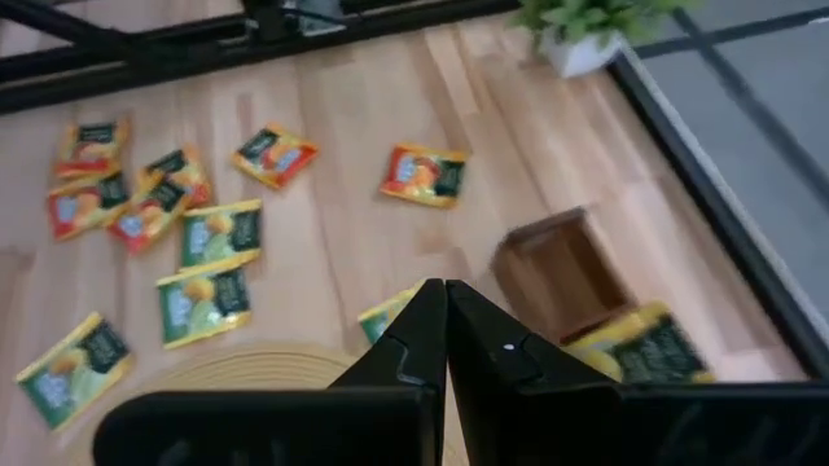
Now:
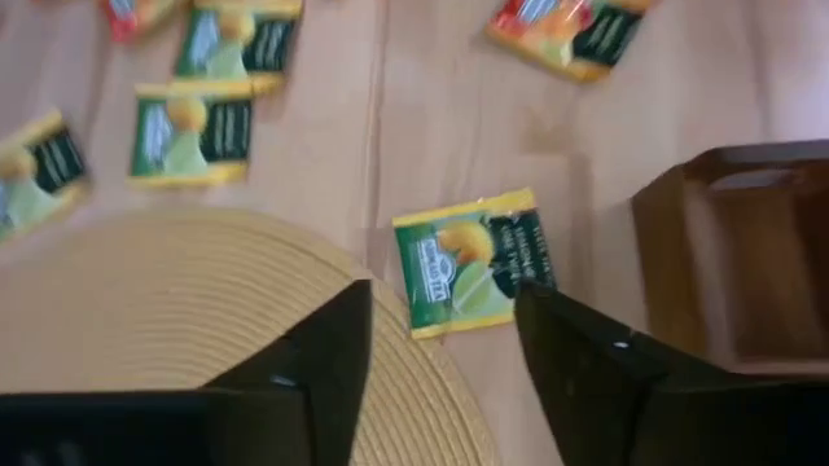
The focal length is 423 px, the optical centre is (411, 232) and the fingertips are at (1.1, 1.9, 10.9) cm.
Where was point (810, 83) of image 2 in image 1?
[558, 180]
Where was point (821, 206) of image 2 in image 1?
[580, 243]
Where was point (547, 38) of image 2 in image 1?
[418, 187]
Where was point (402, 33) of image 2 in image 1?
[328, 203]
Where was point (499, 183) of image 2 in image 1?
[413, 277]
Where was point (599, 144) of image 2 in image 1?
[462, 239]
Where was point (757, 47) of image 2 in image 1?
[527, 167]
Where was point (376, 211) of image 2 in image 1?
[345, 317]
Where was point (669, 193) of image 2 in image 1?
[502, 259]
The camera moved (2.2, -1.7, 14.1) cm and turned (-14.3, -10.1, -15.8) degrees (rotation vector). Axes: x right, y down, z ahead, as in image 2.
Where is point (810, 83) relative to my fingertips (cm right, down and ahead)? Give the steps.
In image 1: (558, 180)
Lens distortion: small
With the camera's turn undone = (558, 180) rotated by (14.3, 10.1, 15.8) degrees = (684, 119)
Shift in x = 684 - 810 = -126 px
Pixels from centre = 684 - 411 = 273 px
Depth = (focal length * move right - pixels from centre * move ahead) / shift = (423 * 2.2 - 273 * 14.1) / (-126) = (930.6 - 3849.3) / (-126) = -2918.7 / (-126) = 23.2 cm
Right of the camera ≈ 22.2 cm
Down from the camera ≈ -8.3 cm
Offset = (right, down, depth) - fingertips = (22.2, -8.3, 23.2) - (1.1, 1.9, 10.9) = (21.1, -10.2, 12.3) cm
Between the fingers? no
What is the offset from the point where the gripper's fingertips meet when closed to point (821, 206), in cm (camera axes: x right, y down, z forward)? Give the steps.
In image 1: (580, 243)
Lens distortion: small
With the camera's turn undone = (580, 243) rotated by (14.3, 10.1, 15.8) degrees = (681, 195)
Shift in x = 681 - 821 = -140 px
Pixels from centre = 681 - 411 = 270 px
Depth = (focal length * move right - pixels from centre * move ahead) / shift = (423 * 2.2 - 270 * 14.1) / (-140) = (930.6 - 3807) / (-140) = -2876.4 / (-140) = 20.5 cm
Right of the camera ≈ 20.2 cm
Down from the camera ≈ -1.3 cm
Offset = (right, down, depth) - fingertips = (20.2, -1.3, 20.5) - (1.1, 1.9, 10.9) = (19.1, -3.2, 9.6) cm
Between the fingers? no
